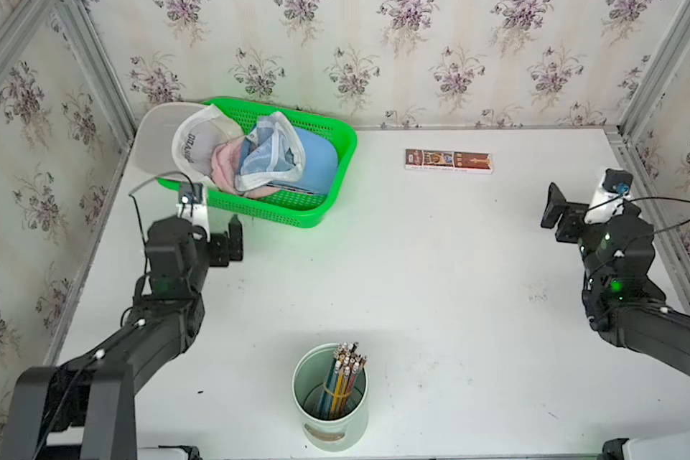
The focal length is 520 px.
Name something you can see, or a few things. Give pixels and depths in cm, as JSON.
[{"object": "green pencil cup", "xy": [334, 435], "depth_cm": 73.1}, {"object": "coloured pencils bundle", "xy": [349, 364], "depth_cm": 69.8}, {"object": "white baseball cap", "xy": [174, 141], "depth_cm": 105.8}]
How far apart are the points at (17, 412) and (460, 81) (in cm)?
99.8
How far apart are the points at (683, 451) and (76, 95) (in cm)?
113.4
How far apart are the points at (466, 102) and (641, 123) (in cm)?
41.7
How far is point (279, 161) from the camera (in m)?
1.024
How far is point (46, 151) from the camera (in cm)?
95.3
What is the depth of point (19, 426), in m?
0.431
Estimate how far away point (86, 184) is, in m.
1.094
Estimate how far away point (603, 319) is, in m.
0.688
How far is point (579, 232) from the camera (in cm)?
80.2
